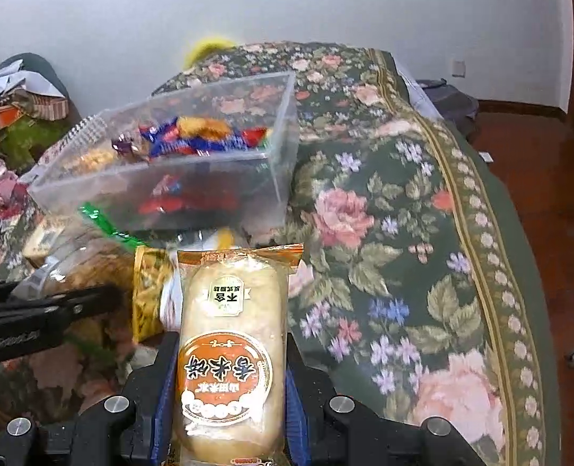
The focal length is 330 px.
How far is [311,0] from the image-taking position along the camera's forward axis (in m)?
1.268

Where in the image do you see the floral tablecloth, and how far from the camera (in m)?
(394,257), 0.226 m

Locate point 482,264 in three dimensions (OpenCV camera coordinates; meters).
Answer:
(0.144, 0.019, 0.207)

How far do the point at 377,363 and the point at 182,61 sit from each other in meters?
1.702

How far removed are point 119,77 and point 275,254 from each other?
1.825 m

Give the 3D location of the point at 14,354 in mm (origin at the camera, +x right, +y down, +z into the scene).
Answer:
(-119, 53, 101)

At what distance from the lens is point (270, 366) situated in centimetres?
9.3

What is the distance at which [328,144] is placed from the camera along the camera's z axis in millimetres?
326

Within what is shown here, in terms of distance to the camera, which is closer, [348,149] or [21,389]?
[21,389]

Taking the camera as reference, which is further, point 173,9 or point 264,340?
point 173,9

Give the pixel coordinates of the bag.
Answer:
(87, 257)

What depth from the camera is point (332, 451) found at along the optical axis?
0.064 m

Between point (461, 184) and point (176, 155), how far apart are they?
0.767 feet

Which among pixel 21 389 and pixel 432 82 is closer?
pixel 21 389

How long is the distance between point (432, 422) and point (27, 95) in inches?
75.72

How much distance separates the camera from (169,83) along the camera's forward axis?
661 mm

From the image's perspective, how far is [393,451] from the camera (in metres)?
0.063

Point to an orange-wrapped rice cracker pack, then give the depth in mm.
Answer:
(230, 315), 103 mm

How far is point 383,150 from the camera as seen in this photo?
0.289m

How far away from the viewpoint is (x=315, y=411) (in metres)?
0.075
